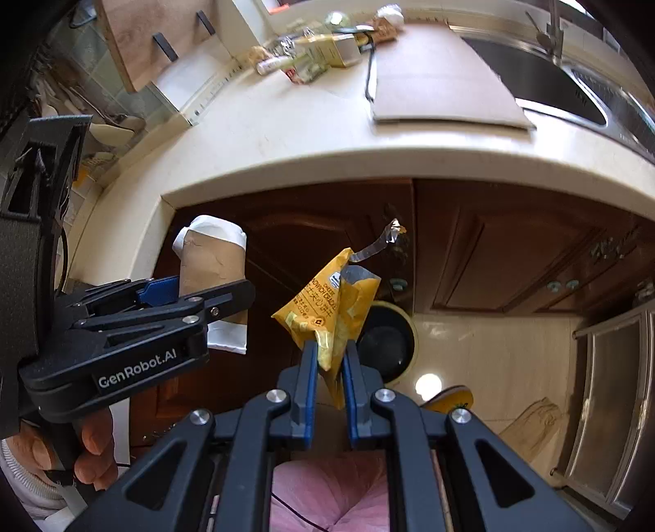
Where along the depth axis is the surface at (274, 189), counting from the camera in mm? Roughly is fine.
Looks like 277 mm.

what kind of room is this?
a kitchen

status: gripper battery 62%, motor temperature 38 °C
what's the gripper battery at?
62%

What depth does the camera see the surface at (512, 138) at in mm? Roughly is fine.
153 mm.

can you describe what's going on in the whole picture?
a gripper is holding a crumpled yellow packet above a round bin on the floor of a kitchen. behind it are dark wooden cabinets under a cream countertop with a board, some clutter and a metal sink. another gripper on the left is holding a roll with white and brown paper, and a person's hand is visible nearby.

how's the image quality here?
it's fairly sharp and well lit, with wide-angle distortion and a bright glare spot on the floor.

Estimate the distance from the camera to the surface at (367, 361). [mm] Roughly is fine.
Roughly 837 mm from the viewpoint.

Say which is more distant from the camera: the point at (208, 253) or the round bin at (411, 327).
The farther one is the round bin.

